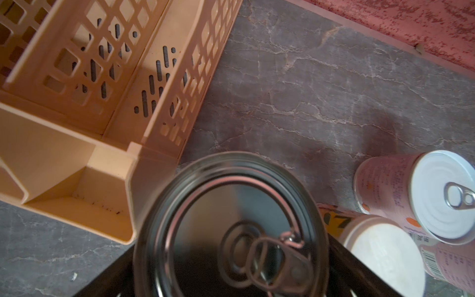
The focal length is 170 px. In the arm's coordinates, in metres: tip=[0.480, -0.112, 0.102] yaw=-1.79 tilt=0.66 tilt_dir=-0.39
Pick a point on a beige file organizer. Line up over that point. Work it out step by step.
Beige file organizer: pixel (106, 82)
Spot straight below the gripper: (225, 212)
Offset right in the picture ~ -0.114 m
Offset up in the picture ~ 0.117 m
Picture right, in the arm's axes = (cos(yaw), sin(yaw)) = (cos(-1.79), sin(-1.79)) = (-0.217, -0.976)
Picture up, in the arm's axes = (-sin(yaw), cos(yaw)) = (0.976, -0.217)
Move = offset right * picture right + offset up * picture up = -0.114 * (-0.217, -0.976) + 0.117 * (0.976, -0.217) = (0.139, 0.086) m
Target = tip + move = (0.480, -0.112) + (0.139, 0.086) = (0.619, -0.026) m
Length of the move = sqrt(0.139**2 + 0.086**2) = 0.163 m
Already lined up (within 0.02 m)? 0.163 >= 0.02, so no
